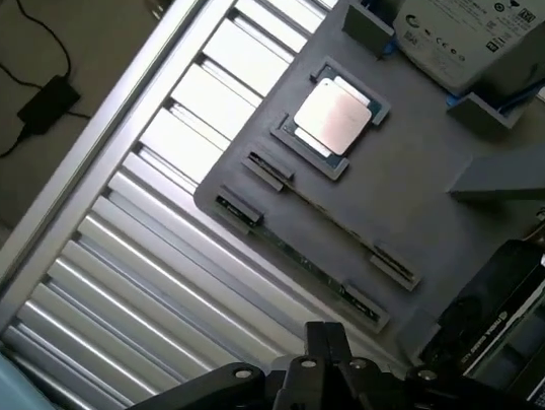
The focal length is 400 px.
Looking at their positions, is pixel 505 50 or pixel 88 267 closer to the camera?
pixel 505 50

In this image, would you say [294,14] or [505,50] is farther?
[294,14]

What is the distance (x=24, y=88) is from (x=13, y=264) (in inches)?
42.68

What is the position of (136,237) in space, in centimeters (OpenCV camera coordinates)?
(-10.2, 2.5, 30.3)

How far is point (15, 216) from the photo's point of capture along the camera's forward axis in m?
1.18

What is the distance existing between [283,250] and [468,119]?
0.503 ft

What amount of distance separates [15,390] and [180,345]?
108mm

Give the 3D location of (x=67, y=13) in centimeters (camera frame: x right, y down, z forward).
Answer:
(-58.0, -54.1, 117.1)

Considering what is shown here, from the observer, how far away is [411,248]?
11.01 inches

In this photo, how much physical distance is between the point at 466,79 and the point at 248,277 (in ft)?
0.65

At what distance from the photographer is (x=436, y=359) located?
227mm

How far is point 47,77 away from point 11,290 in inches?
41.89

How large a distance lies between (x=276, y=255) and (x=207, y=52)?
0.16 m

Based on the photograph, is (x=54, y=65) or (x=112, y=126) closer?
(x=112, y=126)

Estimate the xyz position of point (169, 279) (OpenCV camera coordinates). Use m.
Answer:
(-0.077, 0.056, 0.302)

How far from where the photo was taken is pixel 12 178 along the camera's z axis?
1185mm

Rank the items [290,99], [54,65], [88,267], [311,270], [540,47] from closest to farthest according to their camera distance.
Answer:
[540,47], [311,270], [290,99], [88,267], [54,65]

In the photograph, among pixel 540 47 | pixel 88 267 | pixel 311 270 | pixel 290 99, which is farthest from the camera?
pixel 88 267

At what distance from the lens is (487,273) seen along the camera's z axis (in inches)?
9.46

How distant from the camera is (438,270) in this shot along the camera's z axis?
27.8 centimetres

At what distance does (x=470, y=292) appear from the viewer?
242 mm

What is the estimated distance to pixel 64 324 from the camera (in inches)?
12.10

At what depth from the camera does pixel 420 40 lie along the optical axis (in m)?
0.24
